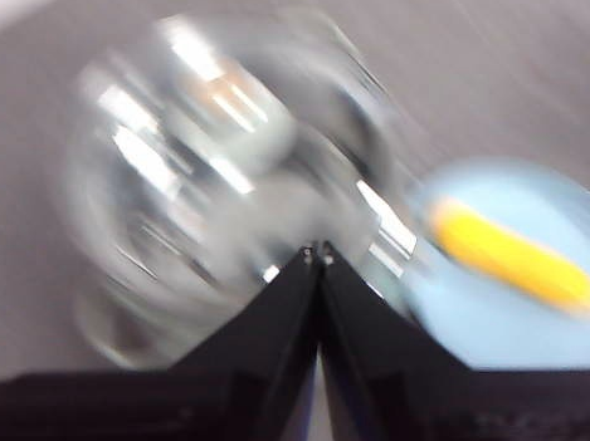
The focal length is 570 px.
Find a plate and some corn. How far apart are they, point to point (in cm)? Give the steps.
Plate: pixel (498, 326), depth ≈ 45.3 cm
Corn: pixel (516, 258), depth ≈ 46.3 cm
Gap in the image plane ≈ 5.5 cm
Depth gap = 46.3 - 45.3 = 1.0 cm
Straight-line distance = √(gap in the image plane² + depth gap²) = √(5.5² + 1.0²) = 5.6 cm
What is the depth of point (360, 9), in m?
0.702
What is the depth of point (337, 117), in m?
0.474
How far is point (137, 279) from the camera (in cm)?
35.4
